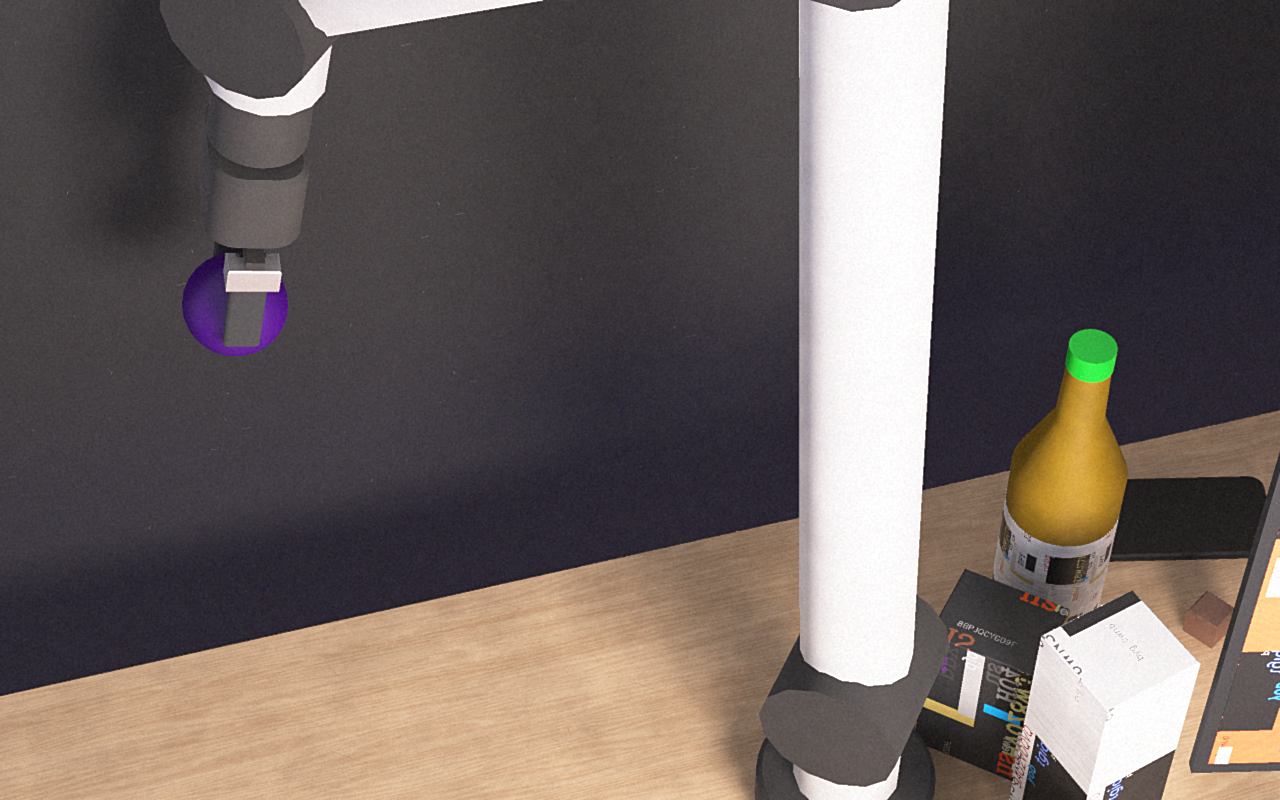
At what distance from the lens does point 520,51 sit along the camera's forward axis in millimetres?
1604

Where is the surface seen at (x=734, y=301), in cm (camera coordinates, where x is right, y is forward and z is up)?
(7.3, 184.0, 7.6)

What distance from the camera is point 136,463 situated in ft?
5.861

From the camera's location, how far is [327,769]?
1.635 m

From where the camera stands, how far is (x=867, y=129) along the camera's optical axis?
1144 millimetres

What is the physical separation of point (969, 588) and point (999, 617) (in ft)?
0.098

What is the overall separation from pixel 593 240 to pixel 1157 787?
561 mm

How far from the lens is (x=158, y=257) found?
1646mm

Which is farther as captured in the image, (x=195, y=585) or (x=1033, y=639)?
(x=195, y=585)

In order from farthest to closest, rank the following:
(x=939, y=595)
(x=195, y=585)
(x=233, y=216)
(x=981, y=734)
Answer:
(x=195, y=585)
(x=939, y=595)
(x=981, y=734)
(x=233, y=216)

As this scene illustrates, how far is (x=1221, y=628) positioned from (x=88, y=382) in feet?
2.714

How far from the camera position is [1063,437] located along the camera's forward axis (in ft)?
5.012

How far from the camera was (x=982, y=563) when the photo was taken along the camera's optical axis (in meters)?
1.754

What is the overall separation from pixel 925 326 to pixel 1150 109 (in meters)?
0.627

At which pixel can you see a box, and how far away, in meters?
[986,672], 1.556 meters

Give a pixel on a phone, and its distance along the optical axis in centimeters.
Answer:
[1188, 518], 177.1 centimeters

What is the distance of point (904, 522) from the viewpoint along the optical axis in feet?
4.483

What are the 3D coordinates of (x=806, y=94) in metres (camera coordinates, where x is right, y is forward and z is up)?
(0.081, 1.155, 0.148)

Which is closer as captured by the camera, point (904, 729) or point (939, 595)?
point (904, 729)
